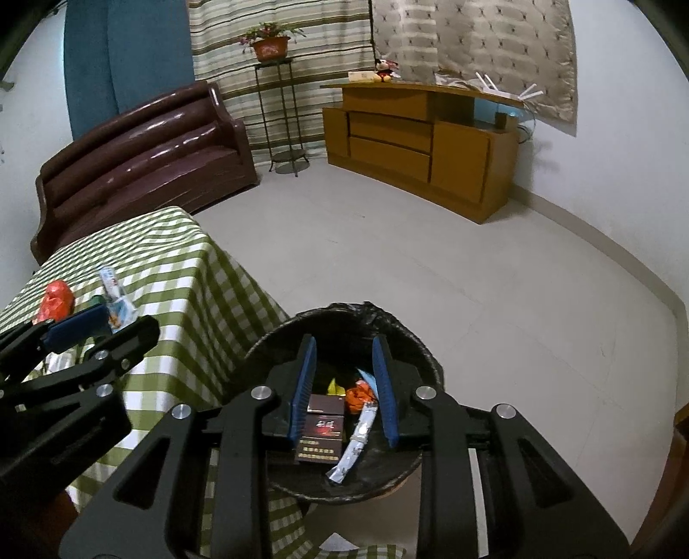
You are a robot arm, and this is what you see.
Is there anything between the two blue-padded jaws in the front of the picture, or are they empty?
The jaws are open and not holding anything.
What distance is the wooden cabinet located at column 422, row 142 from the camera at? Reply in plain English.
It's 121.0 cm away.
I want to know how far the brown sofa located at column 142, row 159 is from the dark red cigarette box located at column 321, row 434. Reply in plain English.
Estimated: 221.6 cm.
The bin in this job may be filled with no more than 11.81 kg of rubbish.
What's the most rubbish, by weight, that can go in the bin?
11.81 kg
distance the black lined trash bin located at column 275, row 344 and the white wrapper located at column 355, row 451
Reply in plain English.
Roughly 15.3 cm in a straight line.
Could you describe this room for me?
It's a room with a pale floor, a shiny dark brown sofa by the wall, a potted plant on a tall stand and a wooden cabinet near patterned curtains. In front is a table with a green and white checked cloth, with a few small items on it. A black-lined bin with some wrappers and a dark box inside sits beside the table, below an open black gripper.
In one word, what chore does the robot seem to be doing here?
Cleaning
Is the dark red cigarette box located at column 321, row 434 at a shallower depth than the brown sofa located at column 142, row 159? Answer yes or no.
yes
